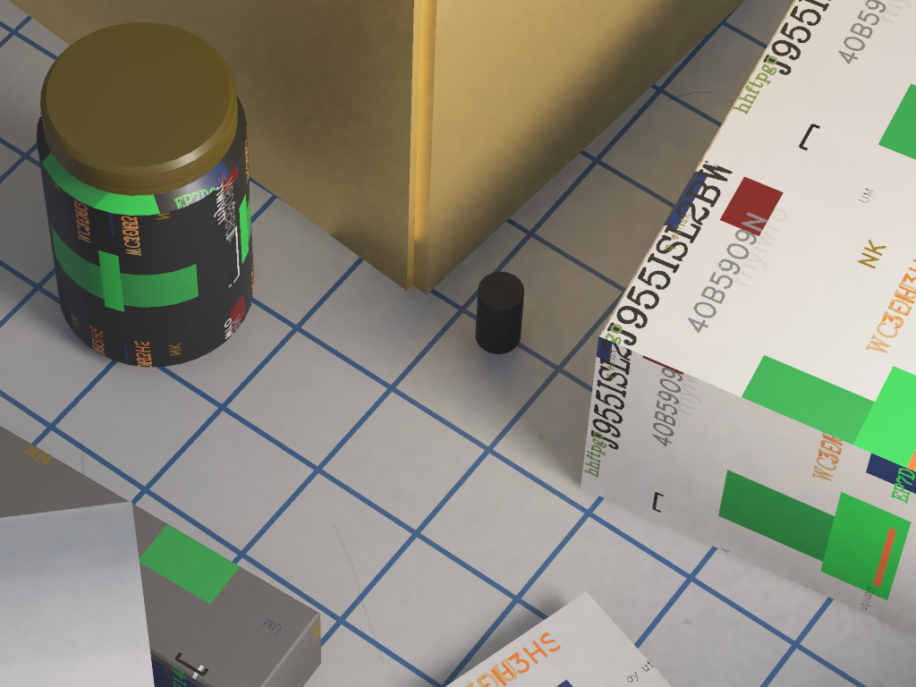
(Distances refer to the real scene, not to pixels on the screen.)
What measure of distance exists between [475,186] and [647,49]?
0.327 ft

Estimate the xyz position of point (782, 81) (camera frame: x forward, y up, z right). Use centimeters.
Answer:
(102.9, 8.9, 11.1)

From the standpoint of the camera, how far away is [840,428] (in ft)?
3.120

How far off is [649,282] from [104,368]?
0.210m

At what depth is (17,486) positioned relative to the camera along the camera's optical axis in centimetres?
100.0

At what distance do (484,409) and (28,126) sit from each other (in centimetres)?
21.0

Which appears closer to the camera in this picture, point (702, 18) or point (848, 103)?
point (848, 103)

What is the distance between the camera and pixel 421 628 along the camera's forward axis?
1.015m

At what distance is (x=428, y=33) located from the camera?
973 millimetres

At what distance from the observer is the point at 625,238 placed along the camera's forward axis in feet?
3.635

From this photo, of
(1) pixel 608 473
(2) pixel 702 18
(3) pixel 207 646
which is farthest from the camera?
(2) pixel 702 18

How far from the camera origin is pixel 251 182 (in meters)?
1.117

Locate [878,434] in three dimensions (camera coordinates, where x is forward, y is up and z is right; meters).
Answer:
(0.950, -0.029, 0.132)

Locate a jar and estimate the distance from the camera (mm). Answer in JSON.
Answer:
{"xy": [147, 193], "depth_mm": 984}

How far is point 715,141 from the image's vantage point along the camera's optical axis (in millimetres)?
1014

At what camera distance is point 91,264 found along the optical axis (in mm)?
1019

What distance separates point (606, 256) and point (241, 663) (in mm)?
229
